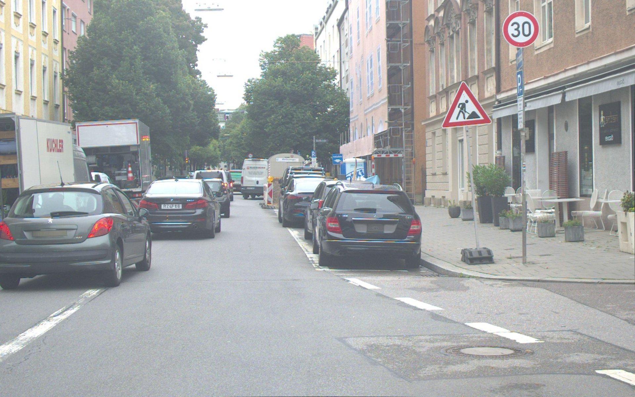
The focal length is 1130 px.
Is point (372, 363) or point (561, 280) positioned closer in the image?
point (372, 363)

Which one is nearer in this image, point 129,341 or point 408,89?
point 129,341

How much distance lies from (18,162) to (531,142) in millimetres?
15673

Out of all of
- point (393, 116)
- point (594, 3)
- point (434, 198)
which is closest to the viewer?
point (594, 3)

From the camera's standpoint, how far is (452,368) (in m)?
8.97

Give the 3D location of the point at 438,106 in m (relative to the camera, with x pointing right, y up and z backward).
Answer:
(5.49, 3.93, -50.58)

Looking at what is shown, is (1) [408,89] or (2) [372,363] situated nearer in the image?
(2) [372,363]

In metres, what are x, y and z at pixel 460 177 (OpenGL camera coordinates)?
(5.77, 0.68, -44.94)

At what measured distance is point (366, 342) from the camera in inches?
408

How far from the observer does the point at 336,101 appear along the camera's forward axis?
262ft

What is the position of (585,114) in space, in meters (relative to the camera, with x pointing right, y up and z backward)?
(6.63, 1.94, -27.81)

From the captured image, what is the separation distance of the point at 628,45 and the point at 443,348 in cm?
1618

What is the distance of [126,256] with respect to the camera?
15875 millimetres

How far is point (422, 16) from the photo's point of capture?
178 ft

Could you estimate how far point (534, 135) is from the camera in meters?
32.8

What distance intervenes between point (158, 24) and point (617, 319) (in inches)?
2176

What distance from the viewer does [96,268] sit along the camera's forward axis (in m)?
15.3

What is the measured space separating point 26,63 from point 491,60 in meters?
27.1

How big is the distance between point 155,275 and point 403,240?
4.14m

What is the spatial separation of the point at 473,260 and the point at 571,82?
11274mm

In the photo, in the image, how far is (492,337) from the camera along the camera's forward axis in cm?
1063

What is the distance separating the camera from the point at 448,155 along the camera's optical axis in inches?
1877

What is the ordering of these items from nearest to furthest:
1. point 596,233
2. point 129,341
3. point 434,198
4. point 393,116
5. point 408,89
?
point 129,341 < point 596,233 < point 434,198 < point 393,116 < point 408,89
